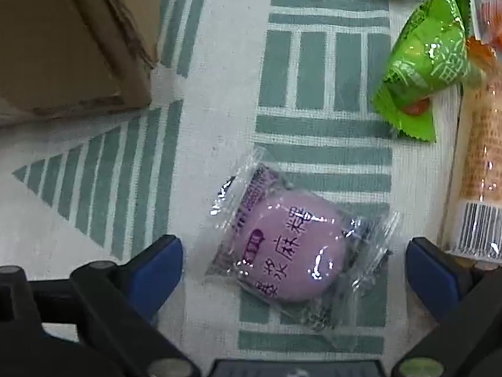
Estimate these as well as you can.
With a barrier placed midway between the green packet located at (426, 62) and the purple round cake, which side of it in the image, left or right, would the arm reach to grab the purple round cake?
Answer: left
If something is placed just left of the purple round cake in the picture, is it on the side of the purple round cake that faces the green packet located at (426, 62)?
Answer: no
Sweeping a ruler's edge top-to-bottom across the picture, which object does it meet first, the purple round cake or the green packet located at (426, 62)?
Answer: the green packet
If you crop this photo a little at a time from the top edge, which of the purple round cake or the green packet located at (426, 62) gets cut off first?
Answer: the green packet
